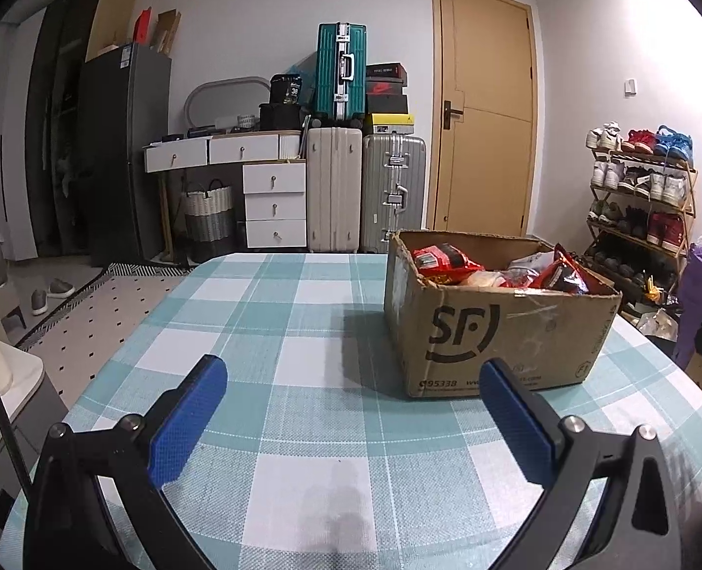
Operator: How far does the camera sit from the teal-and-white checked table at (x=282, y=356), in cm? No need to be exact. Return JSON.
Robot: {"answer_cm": 29}
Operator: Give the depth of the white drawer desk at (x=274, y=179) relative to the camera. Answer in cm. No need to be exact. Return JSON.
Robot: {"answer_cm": 153}
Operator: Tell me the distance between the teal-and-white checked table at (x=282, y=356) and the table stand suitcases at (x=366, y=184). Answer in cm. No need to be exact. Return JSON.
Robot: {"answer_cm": 145}
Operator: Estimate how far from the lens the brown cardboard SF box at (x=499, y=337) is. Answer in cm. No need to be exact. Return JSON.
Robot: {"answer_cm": 20}
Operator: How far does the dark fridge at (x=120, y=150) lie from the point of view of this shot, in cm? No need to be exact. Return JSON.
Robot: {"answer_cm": 128}
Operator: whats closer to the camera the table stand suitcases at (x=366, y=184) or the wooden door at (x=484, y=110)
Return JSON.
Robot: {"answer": "table stand suitcases"}
